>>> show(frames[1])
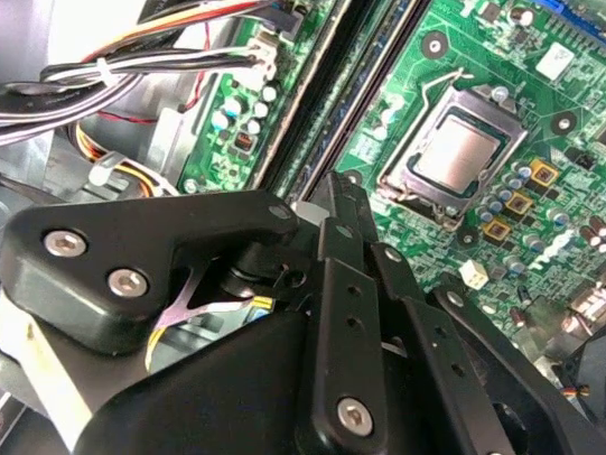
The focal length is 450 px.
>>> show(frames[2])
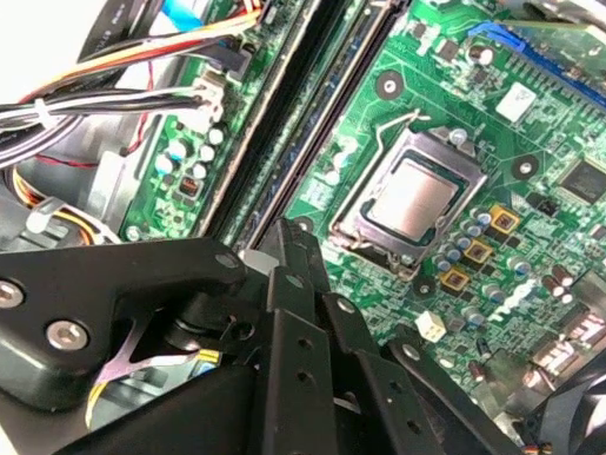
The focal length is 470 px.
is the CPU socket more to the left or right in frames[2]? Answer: right
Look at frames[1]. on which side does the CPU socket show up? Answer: right
